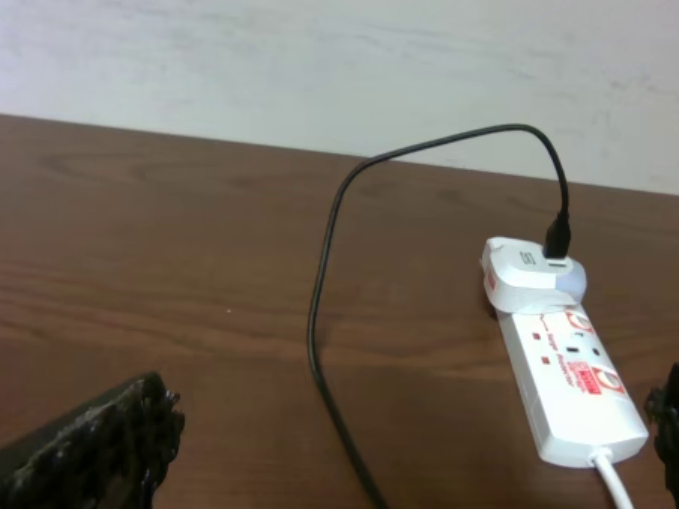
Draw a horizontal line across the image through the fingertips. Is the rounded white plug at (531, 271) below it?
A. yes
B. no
B
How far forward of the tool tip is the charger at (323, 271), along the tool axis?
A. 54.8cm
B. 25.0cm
B
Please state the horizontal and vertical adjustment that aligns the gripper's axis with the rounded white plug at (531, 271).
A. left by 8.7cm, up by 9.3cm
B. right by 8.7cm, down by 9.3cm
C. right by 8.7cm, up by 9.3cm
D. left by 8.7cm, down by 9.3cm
B
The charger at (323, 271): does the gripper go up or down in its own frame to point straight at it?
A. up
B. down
B
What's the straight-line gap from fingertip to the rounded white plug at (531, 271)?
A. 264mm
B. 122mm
A
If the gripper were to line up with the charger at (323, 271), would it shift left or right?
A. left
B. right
A
